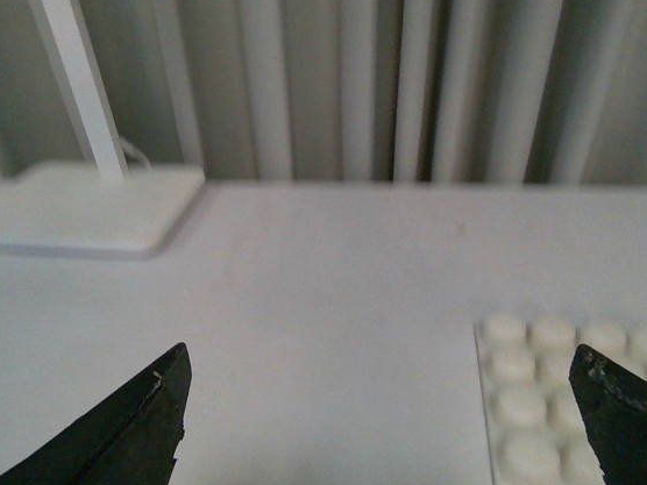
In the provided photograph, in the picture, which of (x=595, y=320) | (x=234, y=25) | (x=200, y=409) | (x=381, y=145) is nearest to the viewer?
(x=200, y=409)

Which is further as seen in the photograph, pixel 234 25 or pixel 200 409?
pixel 234 25

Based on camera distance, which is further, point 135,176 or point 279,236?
point 135,176

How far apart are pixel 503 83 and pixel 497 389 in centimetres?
34.1

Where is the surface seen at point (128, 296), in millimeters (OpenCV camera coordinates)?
(-161, 44, 385)

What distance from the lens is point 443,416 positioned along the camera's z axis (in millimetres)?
274

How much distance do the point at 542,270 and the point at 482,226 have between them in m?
0.088

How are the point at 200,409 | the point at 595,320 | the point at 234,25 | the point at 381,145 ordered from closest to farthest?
the point at 200,409, the point at 595,320, the point at 234,25, the point at 381,145

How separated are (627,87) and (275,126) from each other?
1.269 feet

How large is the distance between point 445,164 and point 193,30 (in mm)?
320

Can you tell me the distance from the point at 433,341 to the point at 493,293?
0.082 metres

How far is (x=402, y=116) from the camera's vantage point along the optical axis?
0.524 meters

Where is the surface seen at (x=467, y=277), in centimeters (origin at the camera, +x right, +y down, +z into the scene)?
(12.4, 3.0, 39.7)

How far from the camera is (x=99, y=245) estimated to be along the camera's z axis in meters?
0.430

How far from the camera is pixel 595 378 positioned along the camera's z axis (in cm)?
9.0

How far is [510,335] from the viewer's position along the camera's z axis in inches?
12.99

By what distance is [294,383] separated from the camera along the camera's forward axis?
11.83 inches

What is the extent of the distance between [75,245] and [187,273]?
0.381 feet

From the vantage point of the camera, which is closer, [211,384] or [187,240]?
[211,384]

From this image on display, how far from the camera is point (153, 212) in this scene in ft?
1.538

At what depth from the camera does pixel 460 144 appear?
527 millimetres

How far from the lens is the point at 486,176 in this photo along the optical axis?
1.805 ft

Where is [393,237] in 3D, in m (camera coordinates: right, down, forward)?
(0.070, -0.004, 0.457)
